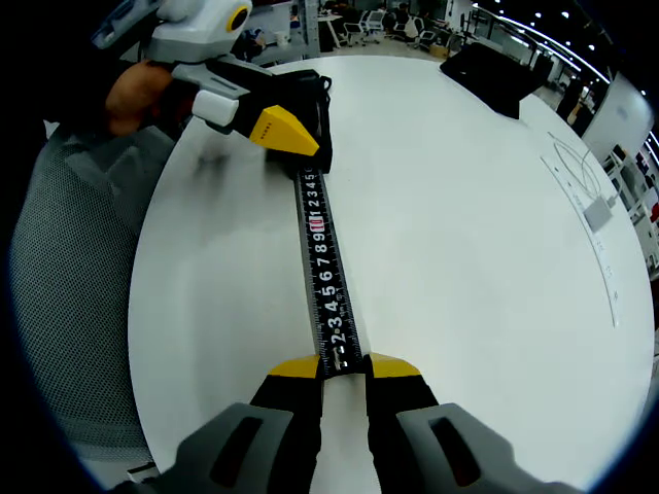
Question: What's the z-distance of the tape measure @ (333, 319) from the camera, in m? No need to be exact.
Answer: 0.12

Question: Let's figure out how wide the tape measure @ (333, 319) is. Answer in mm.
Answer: 24

